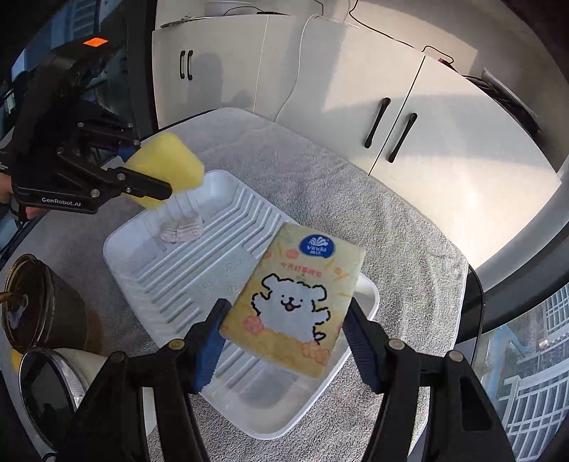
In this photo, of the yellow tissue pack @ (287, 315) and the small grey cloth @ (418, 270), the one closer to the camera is the yellow tissue pack.
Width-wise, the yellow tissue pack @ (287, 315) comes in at 4.8 cm.
